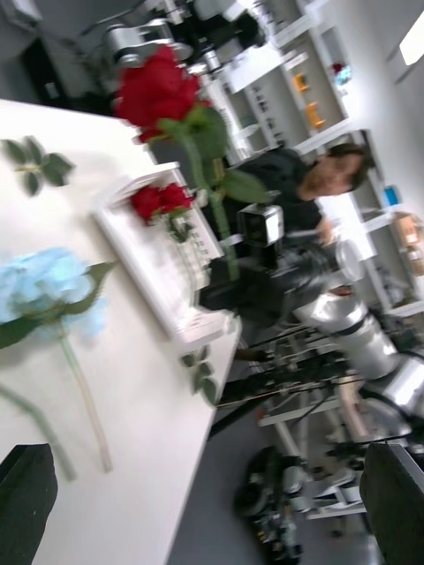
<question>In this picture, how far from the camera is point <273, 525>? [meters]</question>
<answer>2.053 m.</answer>
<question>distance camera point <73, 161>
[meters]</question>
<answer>0.675 m.</answer>
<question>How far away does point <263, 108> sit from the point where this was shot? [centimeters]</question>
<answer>439.9 cm.</answer>
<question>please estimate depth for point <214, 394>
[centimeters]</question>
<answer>78.8 cm.</answer>
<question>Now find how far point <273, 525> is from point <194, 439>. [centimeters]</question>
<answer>184.8 cm.</answer>
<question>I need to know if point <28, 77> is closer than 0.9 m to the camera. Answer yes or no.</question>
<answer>No.</answer>
